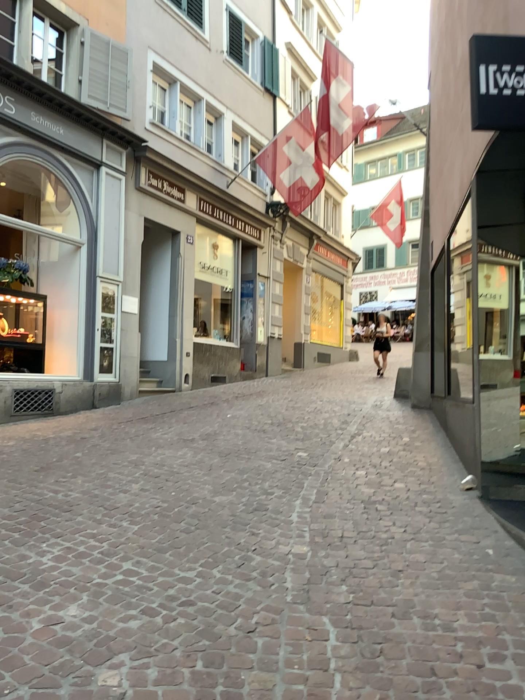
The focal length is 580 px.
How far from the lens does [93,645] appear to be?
224cm

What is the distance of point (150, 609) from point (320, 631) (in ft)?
2.42

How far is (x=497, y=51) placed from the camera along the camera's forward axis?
2.78 meters

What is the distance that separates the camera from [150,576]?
2.85m

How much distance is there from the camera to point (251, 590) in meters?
2.82

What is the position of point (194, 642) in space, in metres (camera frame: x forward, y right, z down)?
(2.33, -0.27, 1.20)

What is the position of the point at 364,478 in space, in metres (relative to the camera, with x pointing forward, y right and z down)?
(4.84, 0.85, 1.13)

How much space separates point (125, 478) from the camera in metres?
4.61

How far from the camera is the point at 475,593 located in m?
2.81

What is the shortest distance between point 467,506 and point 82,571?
2.65 metres

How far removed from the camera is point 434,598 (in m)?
2.76

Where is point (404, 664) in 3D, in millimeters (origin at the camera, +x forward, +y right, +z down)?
(2258, 556, 1249)

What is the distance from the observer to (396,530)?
143 inches

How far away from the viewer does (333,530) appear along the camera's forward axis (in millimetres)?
3662
